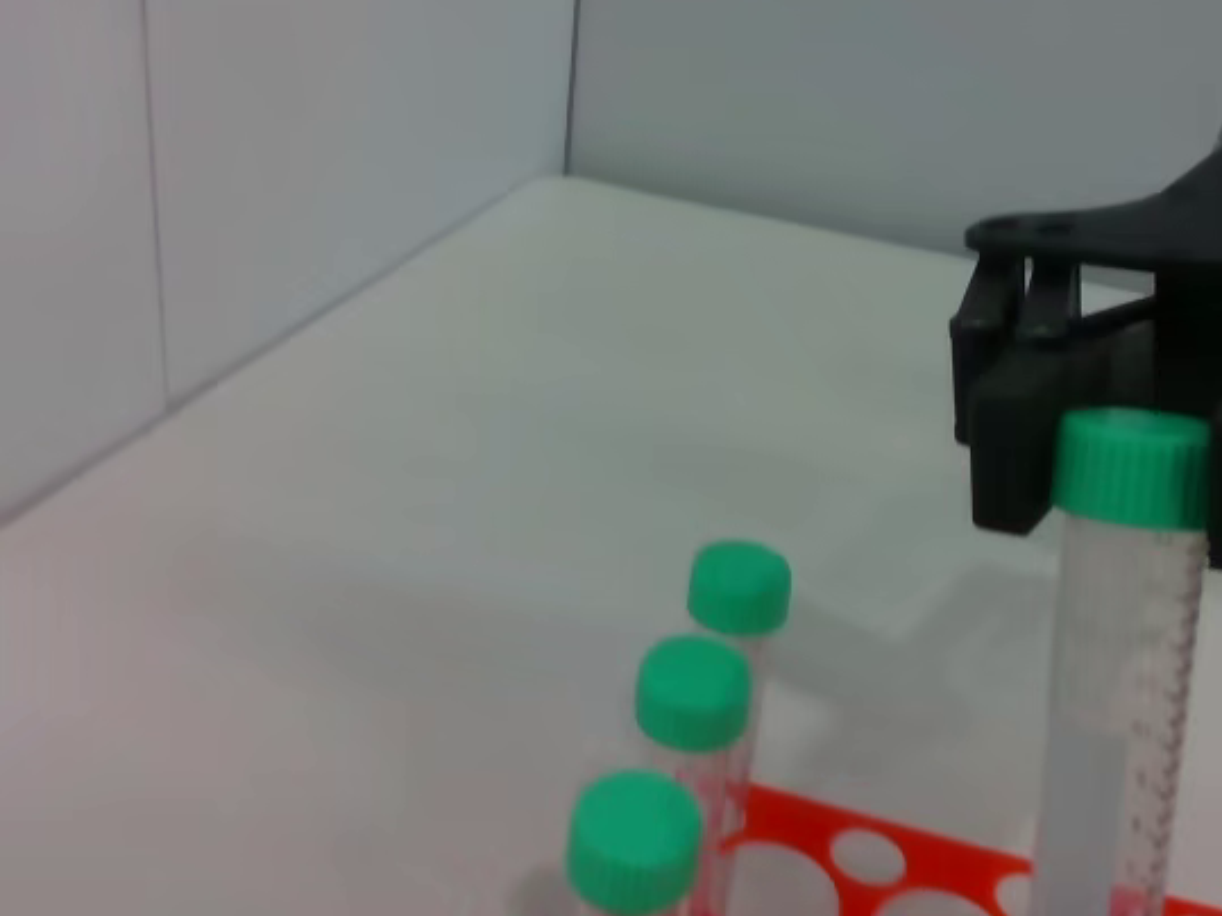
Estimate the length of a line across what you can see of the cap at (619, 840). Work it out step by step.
Physical size ≈ 2.0 cm
Edge pixels: (569, 832), (697, 853)
Apparent size = sqrt((697 - 569)^2 + (853 - 832)^2) = 130 px
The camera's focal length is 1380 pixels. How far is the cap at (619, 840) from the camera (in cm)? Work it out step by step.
Distance from the camera = focal length * physical size / apparent size = 1380 * 2.0 / 130 = 21.2 cm
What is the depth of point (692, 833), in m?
0.217
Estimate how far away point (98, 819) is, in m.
0.352
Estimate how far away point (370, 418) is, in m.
0.550
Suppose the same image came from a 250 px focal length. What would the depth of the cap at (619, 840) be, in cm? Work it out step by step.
Distance from the camera = focal length * physical size / apparent size = 250 * 2.0 / 130 = 3.8 cm
